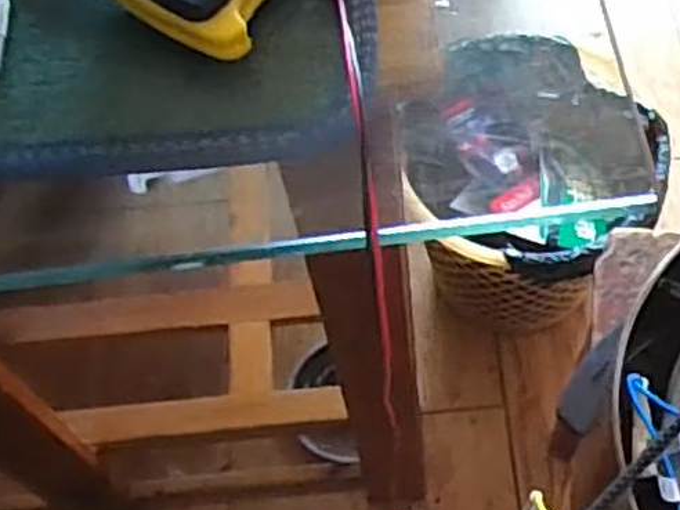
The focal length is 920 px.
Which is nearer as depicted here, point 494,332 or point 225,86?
point 225,86

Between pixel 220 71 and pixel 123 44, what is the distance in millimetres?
42

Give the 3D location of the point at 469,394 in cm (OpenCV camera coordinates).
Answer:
(14.2, 15.3, 100.1)

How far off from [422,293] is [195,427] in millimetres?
334

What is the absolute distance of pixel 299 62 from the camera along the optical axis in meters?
0.359

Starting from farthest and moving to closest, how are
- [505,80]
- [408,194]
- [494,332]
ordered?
1. [494,332]
2. [505,80]
3. [408,194]

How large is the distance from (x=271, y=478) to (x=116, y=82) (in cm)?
58.8

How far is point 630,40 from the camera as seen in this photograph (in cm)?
121.8

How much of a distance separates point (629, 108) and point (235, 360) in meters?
0.445

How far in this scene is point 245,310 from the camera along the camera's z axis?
866mm

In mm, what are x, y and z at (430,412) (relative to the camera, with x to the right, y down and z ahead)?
(100, 173, 1005)

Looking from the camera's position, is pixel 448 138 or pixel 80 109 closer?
pixel 80 109

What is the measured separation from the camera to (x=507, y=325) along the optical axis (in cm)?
102.7

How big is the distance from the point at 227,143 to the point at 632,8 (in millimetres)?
1042

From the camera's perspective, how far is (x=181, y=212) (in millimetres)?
1154

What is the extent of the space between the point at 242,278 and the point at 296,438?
19.8 centimetres

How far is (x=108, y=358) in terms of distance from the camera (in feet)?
3.404

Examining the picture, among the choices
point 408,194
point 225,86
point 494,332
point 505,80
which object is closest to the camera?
point 225,86

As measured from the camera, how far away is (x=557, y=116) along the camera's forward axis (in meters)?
0.934

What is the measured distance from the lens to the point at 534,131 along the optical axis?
92.6 cm

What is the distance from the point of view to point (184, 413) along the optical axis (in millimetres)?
831

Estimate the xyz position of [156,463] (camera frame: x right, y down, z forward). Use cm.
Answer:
(-19.1, 21.9, 97.8)
